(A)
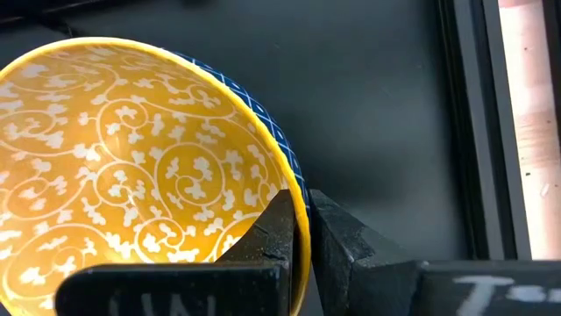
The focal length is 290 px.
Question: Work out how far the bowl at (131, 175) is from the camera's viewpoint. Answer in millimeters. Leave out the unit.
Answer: 135

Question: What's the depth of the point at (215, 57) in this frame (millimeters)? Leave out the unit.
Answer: 163

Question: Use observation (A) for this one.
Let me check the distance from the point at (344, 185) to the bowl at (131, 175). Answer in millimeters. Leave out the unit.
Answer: 110

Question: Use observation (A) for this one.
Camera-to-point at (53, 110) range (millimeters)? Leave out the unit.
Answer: 111

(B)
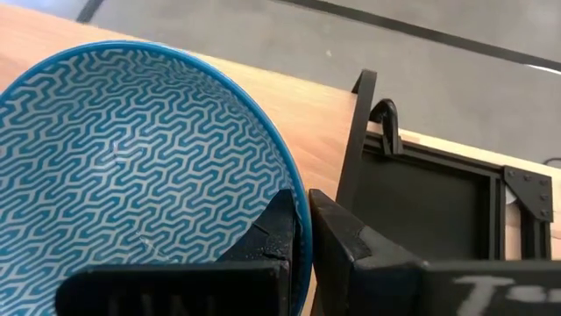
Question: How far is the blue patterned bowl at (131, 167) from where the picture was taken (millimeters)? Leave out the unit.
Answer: 115

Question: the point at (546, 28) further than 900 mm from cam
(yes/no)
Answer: yes

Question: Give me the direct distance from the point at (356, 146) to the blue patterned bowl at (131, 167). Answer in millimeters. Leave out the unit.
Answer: 162

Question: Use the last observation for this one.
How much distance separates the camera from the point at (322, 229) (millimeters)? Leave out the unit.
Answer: 80

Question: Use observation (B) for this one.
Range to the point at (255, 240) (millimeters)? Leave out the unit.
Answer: 67

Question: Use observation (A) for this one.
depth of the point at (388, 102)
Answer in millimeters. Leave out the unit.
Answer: 154

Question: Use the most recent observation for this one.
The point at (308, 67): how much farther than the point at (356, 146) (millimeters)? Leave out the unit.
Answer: 1199

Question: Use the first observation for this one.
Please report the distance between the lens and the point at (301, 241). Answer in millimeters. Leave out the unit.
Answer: 85

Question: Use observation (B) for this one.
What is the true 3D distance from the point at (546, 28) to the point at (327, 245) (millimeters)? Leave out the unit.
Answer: 2272

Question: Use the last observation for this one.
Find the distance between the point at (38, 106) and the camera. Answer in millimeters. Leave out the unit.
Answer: 103

